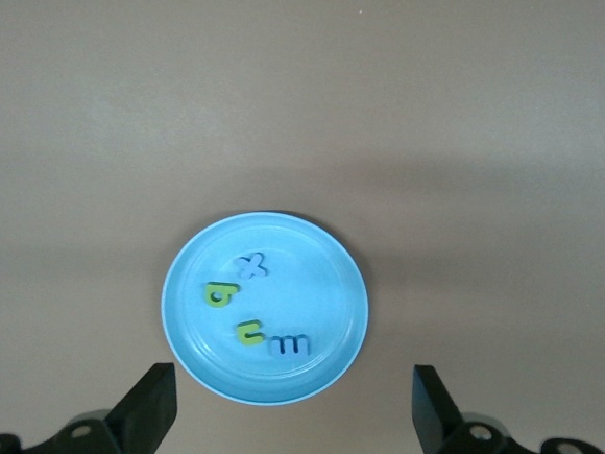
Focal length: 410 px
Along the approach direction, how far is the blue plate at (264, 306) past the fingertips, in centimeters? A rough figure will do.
25cm more.
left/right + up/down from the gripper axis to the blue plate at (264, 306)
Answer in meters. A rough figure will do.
The gripper should go 0.05m left and 0.03m down.
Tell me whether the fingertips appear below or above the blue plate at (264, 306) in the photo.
The fingertips appear below the blue plate at (264, 306) in the photo.
